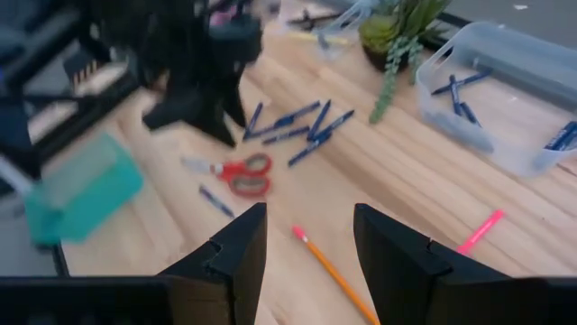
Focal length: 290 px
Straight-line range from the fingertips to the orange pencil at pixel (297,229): 31.5 centimeters.
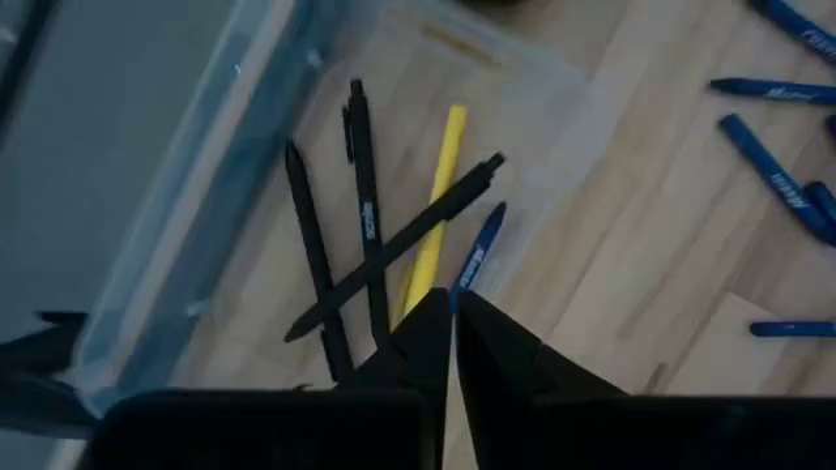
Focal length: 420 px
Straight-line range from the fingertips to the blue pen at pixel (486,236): 11.4 centimeters.
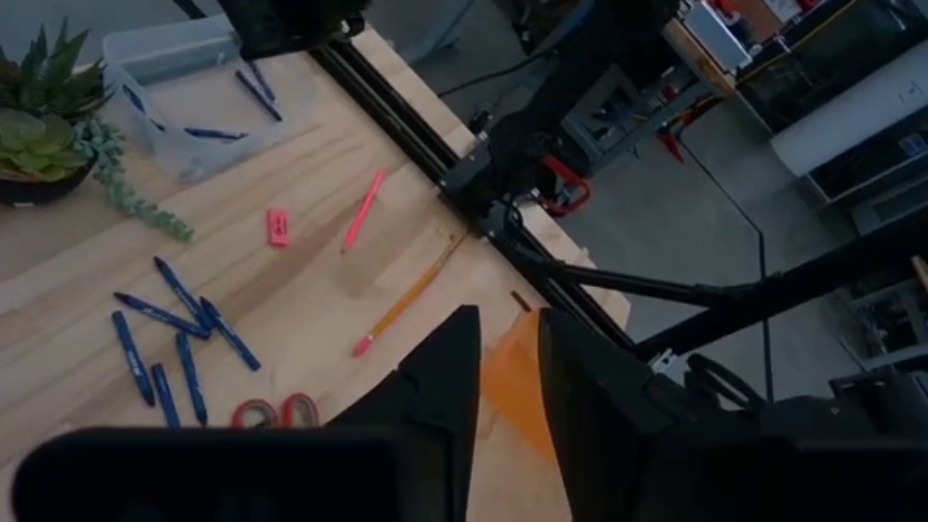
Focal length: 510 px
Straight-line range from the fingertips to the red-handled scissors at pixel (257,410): 43.2 centimeters.
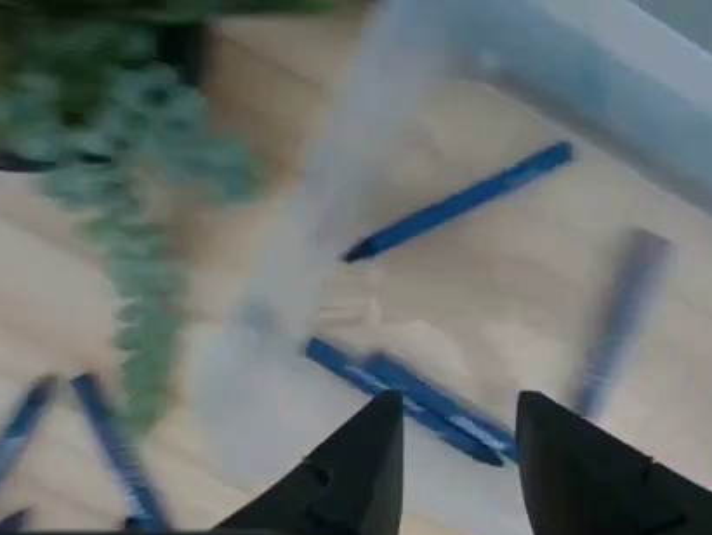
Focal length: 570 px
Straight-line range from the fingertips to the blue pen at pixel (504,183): 11.8 centimeters.
